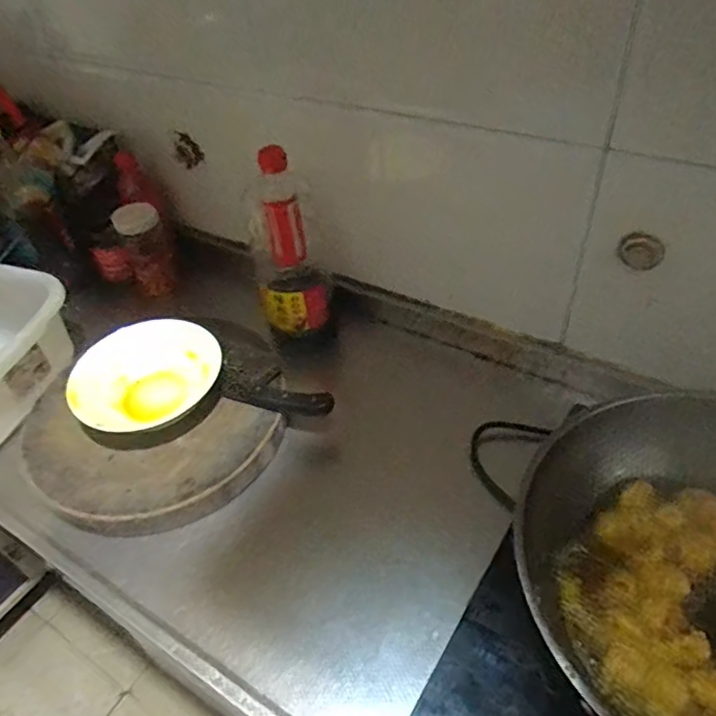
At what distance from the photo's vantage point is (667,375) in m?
0.684

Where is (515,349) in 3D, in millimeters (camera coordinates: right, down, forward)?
(212, -11, 784)

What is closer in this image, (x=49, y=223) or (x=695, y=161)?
(x=695, y=161)

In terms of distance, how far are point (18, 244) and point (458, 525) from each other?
0.767 metres

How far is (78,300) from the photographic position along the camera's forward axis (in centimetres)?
95.7

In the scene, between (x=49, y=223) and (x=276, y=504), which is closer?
(x=276, y=504)

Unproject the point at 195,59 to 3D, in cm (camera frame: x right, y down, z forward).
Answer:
(-40.4, -74.5, 145.0)

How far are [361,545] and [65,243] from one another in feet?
2.242

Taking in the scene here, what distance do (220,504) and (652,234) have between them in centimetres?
56.3

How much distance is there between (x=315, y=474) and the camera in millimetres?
708

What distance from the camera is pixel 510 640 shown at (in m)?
0.481

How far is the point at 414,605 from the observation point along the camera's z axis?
1.960 feet

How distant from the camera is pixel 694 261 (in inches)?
23.66

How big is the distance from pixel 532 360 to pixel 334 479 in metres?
0.307

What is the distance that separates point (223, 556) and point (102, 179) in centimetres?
67.7

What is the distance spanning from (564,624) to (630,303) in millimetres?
375

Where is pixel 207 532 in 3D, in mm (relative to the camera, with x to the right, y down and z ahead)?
(-172, 199, 664)

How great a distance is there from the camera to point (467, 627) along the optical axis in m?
0.488

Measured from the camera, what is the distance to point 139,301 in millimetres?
966

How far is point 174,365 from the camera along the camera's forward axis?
78.0 centimetres

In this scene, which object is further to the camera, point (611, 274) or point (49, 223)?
point (49, 223)

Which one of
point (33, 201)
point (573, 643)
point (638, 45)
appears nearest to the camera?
point (573, 643)

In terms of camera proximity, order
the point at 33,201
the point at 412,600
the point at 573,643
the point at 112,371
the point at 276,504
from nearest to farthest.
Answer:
the point at 573,643 → the point at 412,600 → the point at 276,504 → the point at 112,371 → the point at 33,201
